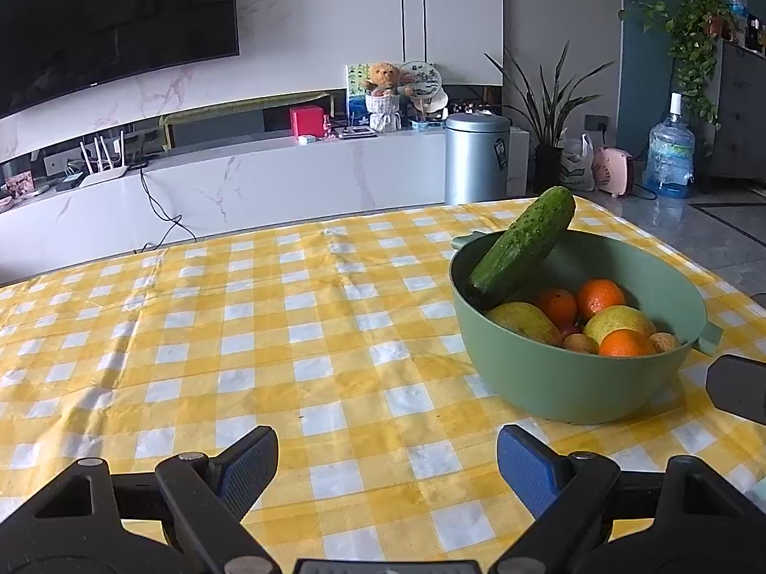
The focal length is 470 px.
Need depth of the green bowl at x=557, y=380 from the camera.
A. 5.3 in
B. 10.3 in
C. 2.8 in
B
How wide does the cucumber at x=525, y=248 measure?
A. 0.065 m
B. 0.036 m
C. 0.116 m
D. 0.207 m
B
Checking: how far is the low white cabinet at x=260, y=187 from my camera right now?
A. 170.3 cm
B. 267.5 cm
A
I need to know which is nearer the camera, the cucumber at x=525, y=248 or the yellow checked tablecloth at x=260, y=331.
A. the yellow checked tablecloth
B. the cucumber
B
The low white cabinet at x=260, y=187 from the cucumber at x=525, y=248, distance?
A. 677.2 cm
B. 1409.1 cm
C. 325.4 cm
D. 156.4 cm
D
